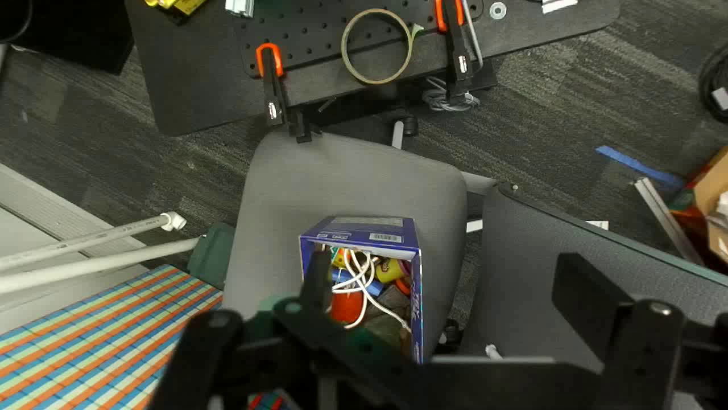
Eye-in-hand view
depth reading for the black bench at (198, 85): 0.563 meters
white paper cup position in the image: Not in view
tape roll position in the image: (345, 49)
pixel of the box: (418, 308)
